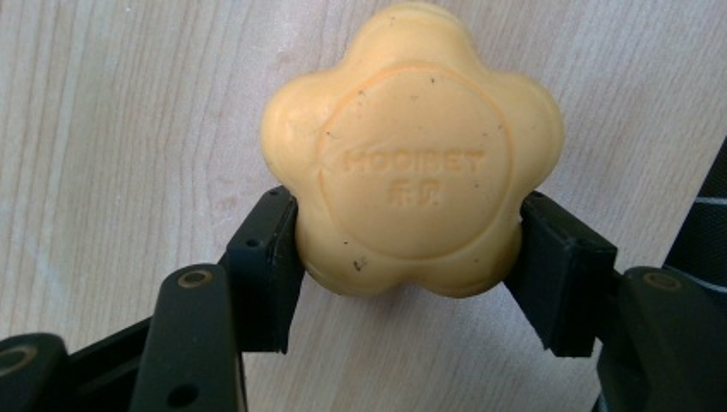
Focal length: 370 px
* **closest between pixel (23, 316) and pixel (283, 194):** pixel (283, 194)
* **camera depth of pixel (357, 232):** 6.6 centimetres
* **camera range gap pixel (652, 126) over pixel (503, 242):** 3.4 centimetres
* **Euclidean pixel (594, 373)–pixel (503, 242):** 8.1 centimetres
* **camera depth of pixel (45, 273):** 11.4 centimetres
